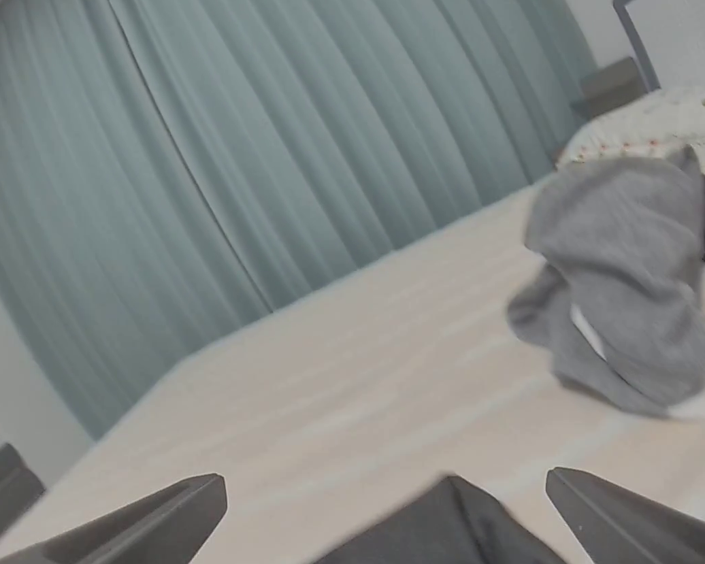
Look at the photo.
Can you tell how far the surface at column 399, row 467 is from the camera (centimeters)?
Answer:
23 centimeters
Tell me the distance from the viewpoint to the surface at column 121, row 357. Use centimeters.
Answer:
168 centimeters
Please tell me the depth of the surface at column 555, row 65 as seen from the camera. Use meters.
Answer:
1.19 meters
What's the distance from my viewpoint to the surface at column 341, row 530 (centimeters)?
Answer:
20 centimeters
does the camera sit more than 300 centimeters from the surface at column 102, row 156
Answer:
No
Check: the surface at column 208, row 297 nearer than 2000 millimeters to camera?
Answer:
Yes
